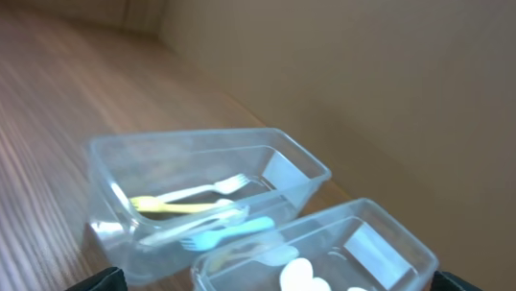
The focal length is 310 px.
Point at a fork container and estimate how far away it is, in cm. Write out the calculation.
Location: (156, 163)
Edges: (90, 212), (308, 198)
Size in pixels = √((308 - 90)² + (212 - 198)²) = 218 px
Real size ≈ 27.7 cm
Depth = focal length × real size / size in pixels = 310 × 27.7 / 218 = 39.4 cm
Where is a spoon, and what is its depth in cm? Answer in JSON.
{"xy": [296, 273], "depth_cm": 38.7}
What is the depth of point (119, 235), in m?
0.270
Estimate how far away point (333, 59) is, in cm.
66.0
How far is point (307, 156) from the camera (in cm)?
49.9
